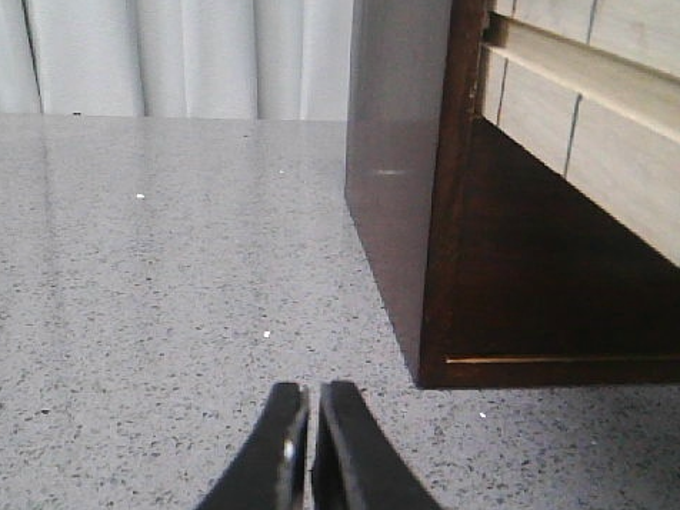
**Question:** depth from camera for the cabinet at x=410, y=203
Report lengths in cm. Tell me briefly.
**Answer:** Roughly 29.9 centimeters.

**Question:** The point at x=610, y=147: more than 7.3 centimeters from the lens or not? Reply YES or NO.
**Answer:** YES

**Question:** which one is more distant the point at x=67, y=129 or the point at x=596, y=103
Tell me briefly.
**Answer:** Farther: the point at x=67, y=129

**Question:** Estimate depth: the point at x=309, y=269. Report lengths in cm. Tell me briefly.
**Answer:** 40.3 centimeters from the camera.

